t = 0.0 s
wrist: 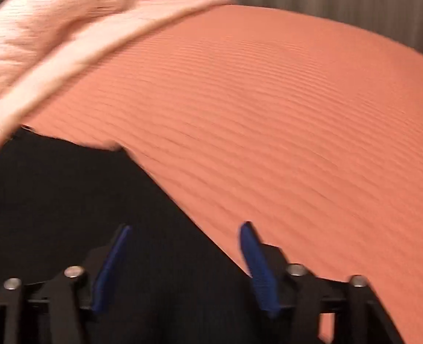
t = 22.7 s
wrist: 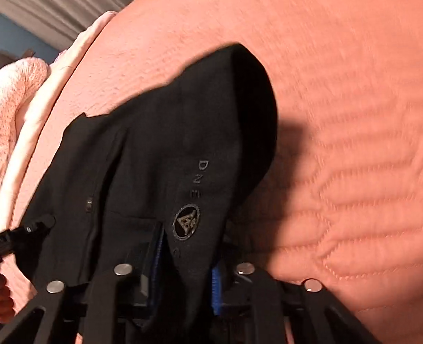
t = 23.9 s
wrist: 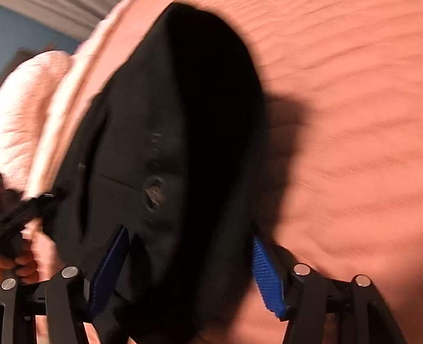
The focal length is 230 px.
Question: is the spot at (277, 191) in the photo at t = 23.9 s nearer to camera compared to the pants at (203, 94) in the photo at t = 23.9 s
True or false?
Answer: false

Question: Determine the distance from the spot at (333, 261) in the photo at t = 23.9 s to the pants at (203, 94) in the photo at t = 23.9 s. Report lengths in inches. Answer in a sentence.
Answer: The direct distance between the spot at (333, 261) in the photo at t = 23.9 s and the pants at (203, 94) in the photo at t = 23.9 s works out to 4.1 inches.

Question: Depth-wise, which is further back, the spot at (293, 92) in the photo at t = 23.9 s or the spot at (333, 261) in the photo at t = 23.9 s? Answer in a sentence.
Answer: Of the two, the spot at (293, 92) in the photo at t = 23.9 s and the spot at (333, 261) in the photo at t = 23.9 s, the farther is the spot at (293, 92) in the photo at t = 23.9 s.

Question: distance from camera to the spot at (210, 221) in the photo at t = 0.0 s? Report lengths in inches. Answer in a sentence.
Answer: The distance from the camera to the spot at (210, 221) in the photo at t = 0.0 s is 10.7 inches.

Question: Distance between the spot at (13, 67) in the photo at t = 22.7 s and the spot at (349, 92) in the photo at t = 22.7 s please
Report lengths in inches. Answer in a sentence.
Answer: A string stretched from the spot at (13, 67) in the photo at t = 22.7 s to the spot at (349, 92) in the photo at t = 22.7 s would measure 53.1 inches.

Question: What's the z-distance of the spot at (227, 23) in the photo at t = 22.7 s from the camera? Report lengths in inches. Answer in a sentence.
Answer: The distance between the lens and the spot at (227, 23) in the photo at t = 22.7 s is 11.4 inches.

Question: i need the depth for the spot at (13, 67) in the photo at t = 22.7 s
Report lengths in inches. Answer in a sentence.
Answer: Seen from the camera, the spot at (13, 67) in the photo at t = 22.7 s lies at a depth of 29.0 inches.

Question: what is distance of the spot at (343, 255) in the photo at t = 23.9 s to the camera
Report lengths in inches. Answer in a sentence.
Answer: Looking through the camera, the spot at (343, 255) in the photo at t = 23.9 s is about 3.7 inches away.

